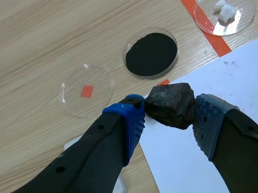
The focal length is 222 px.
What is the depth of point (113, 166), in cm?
11.0
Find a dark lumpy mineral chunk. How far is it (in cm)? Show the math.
Location: (171, 104)
Edge pixels: (144, 106), (195, 106)
Apparent span = 195 − 144 = 51 px
Real span ≈ 3.2 cm
Distance = focal length × real span / apparent span = 222 × 3.2 / 51 = 13.9 cm
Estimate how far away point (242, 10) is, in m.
0.343
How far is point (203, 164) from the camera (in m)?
0.281
